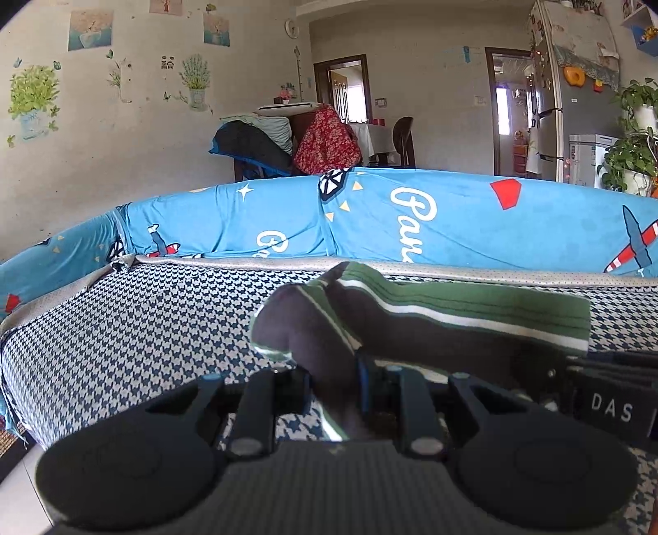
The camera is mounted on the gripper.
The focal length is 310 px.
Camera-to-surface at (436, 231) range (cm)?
52.9 cm
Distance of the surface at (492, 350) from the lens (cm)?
16.5 cm
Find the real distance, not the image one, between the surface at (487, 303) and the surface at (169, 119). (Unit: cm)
220.1 cm
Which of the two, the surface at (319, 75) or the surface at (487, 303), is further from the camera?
the surface at (319, 75)
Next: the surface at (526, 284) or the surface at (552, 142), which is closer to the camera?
the surface at (526, 284)
